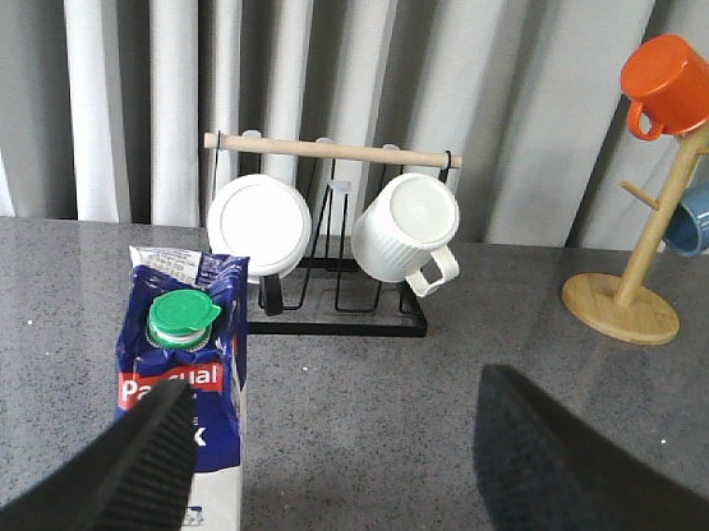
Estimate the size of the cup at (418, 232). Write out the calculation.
Real span ~ 11.2 cm
Edges: (379, 279), (452, 194)
Apparent span = sqrt((452 - 379)**2 + (279 - 194)**2) = 112 px
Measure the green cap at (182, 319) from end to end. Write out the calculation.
Real span ~ 3.2 cm
Edges: (148, 319), (213, 319)
Apparent span = 213 - 148 = 65 px
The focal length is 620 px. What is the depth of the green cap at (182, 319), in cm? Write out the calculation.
Distance = focal length * real span / apparent span = 620 * 3.2 / 65 = 30.5 cm
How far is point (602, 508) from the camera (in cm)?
7.2
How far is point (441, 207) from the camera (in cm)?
57.0
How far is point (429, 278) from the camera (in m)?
0.62
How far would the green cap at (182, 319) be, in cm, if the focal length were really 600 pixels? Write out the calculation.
Distance = focal length * real span / apparent span = 600 * 3.2 / 65 = 29.5 cm
